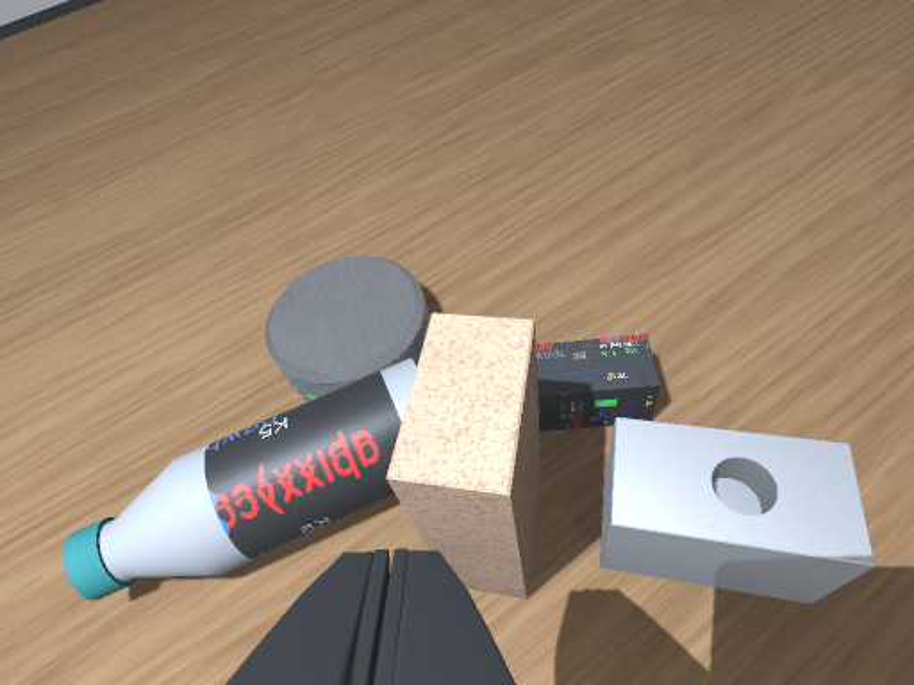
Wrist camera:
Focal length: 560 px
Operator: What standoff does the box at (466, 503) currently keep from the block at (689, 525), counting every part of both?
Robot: about 28 millimeters
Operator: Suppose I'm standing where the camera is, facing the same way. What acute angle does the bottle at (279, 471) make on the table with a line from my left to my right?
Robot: about 23°
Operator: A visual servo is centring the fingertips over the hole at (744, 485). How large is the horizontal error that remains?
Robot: about 109 millimeters
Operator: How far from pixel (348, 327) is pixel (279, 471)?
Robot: about 86 millimeters
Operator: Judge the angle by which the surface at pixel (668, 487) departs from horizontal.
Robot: about 0°
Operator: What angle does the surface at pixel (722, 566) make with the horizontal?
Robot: about 90°
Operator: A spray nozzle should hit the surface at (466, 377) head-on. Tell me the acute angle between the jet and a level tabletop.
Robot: about 90°
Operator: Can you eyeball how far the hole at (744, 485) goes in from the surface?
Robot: about 18 millimeters
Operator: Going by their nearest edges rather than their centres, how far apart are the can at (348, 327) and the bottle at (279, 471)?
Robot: about 4 millimeters
